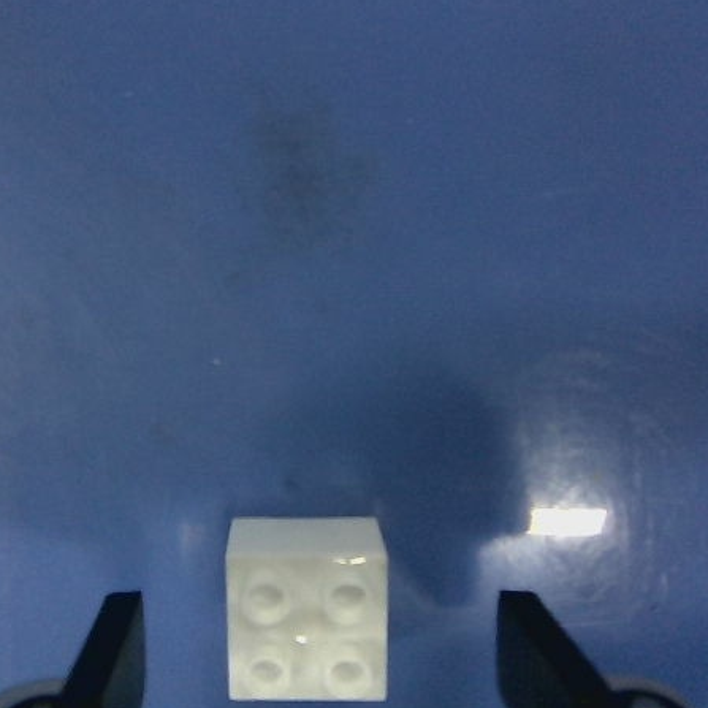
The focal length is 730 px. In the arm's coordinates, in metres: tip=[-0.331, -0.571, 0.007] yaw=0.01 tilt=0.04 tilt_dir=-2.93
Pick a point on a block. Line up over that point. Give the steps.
Block: at (308, 610)
Where the gripper would land: (325, 614)
Gap right in the picture ≈ -0.004 m
Gap up in the picture ≈ 0.003 m
Picture right, in the arm's axes = (cos(yaw), sin(yaw)) = (cos(0.01), sin(0.01)) = (1.000, 0.010)
Picture up, in the arm's axes = (-sin(yaw), cos(yaw)) = (-0.010, 1.000)
Move = gap right * picture right + gap up * picture up = -0.004 * (1.000, 0.010) + 0.003 * (-0.010, 1.000) = (-0.004, 0.003) m
Goal = tip + move = (-0.331, -0.571) + (-0.004, 0.003) = (-0.335, -0.568) m
Distance to move = sqrt((-0.004)^2 + 0.003^2) = 0.005 m
Lined up before the move (within 0.02 m)? 0.005 < 0.02, so yes
